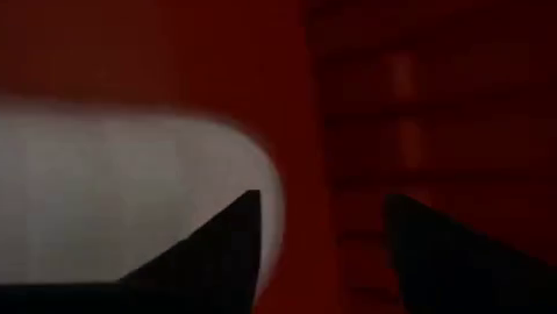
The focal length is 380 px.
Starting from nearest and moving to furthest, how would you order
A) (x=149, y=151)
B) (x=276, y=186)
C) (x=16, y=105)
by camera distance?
1. (x=16, y=105)
2. (x=149, y=151)
3. (x=276, y=186)

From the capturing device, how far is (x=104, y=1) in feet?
0.461

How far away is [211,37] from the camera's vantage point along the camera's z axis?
16.6 cm

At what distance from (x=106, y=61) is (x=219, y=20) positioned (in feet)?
0.176

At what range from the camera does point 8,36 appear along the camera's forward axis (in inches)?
4.84

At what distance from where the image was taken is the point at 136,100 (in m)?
0.145

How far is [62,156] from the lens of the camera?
130 mm

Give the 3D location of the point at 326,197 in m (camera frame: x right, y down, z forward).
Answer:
(0.025, 0.021, 0.198)

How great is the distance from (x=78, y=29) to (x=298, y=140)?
0.346ft

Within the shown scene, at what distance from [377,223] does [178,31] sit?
133 millimetres

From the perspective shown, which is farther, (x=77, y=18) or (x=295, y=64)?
(x=295, y=64)

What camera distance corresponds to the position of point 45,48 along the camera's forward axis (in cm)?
12.9

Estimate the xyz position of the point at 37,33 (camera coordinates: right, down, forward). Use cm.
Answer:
(-8.2, -4.2, 12.8)

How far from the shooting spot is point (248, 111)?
0.571 feet

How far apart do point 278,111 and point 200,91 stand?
41 millimetres

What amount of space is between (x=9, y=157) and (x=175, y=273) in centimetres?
9.2

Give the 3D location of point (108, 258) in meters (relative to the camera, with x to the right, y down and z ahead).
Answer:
(-0.060, 0.036, 0.135)

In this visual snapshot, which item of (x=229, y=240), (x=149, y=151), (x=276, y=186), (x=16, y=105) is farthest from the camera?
(x=276, y=186)

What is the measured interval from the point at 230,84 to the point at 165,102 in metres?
0.032

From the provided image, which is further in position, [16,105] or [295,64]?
[295,64]

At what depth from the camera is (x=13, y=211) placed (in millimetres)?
121

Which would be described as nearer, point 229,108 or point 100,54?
point 100,54

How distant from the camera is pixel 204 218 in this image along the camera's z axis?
6.19 inches
